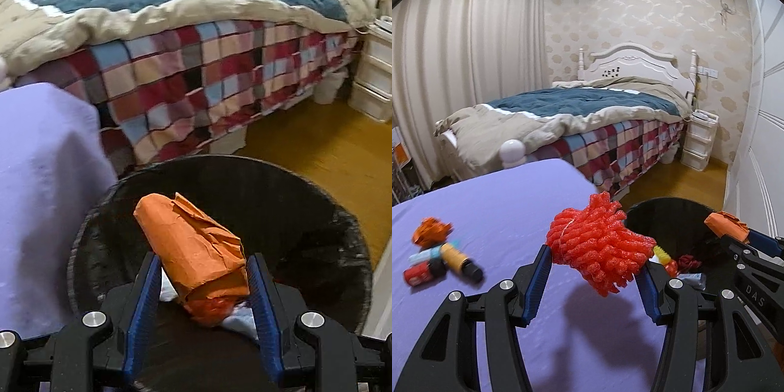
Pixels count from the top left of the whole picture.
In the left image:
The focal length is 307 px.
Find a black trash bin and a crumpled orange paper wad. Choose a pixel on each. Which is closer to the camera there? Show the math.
Black trash bin: pixel (106, 214), depth ≈ 28.6 cm
Crumpled orange paper wad: pixel (200, 246), depth ≈ 11.3 cm
Comparison: 11.3 < 28.6
Closer to the camera: crumpled orange paper wad
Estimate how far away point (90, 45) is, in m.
0.478
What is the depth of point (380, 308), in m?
0.496
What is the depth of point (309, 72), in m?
1.135
